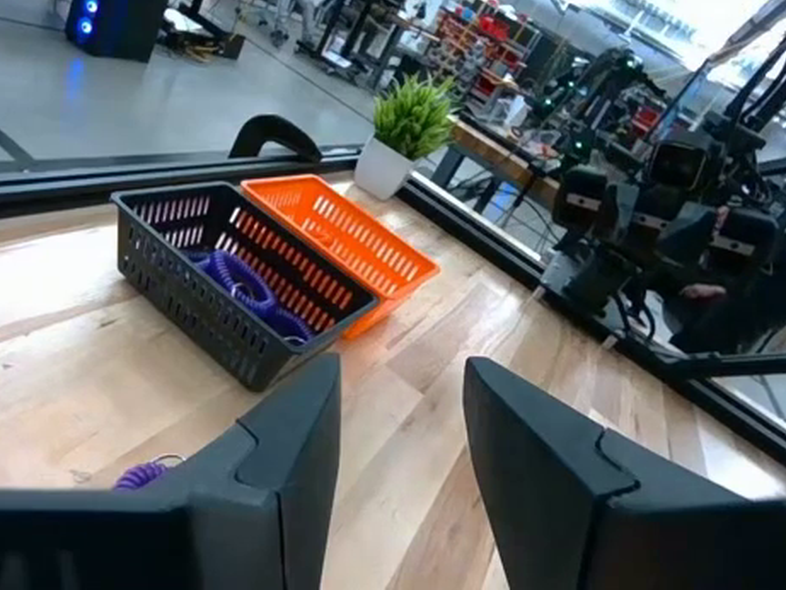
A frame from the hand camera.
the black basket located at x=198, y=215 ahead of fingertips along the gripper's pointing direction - 30.8 centimeters
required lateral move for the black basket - left
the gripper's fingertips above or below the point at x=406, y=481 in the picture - above
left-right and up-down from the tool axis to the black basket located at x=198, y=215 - left 13.5 centimeters, then down 3.4 centimeters
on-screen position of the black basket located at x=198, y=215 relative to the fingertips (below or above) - above
